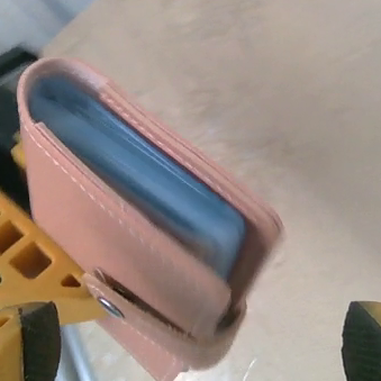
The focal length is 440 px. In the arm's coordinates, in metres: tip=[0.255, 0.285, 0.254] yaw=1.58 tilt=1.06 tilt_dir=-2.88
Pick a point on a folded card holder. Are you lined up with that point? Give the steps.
Folded card holder: pixel (133, 222)
Spot straight below the gripper: (204, 323)
Gap right in the picture: about -0.008 m
Gap up in the picture: about 0.019 m
Picture right, in the arm's axes = (cos(yaw), sin(yaw)) = (cos(1.58), sin(1.58)) = (-0.009, 1.000)
Picture up, in the arm's axes = (-sin(yaw), cos(yaw)) = (-1.000, -0.009)
Move = gap right * picture right + gap up * picture up = -0.008 * (-0.009, 1.000) + 0.019 * (-1.000, -0.009) = (-0.019, -0.008) m
Goal = tip + move = (0.255, 0.285) + (-0.019, -0.008) = (0.236, 0.277) m
Length of the move = sqrt((-0.019)^2 + (-0.008)^2) = 0.021 m
Lined up (within 0.02 m)? 0.021 >= 0.02, so no
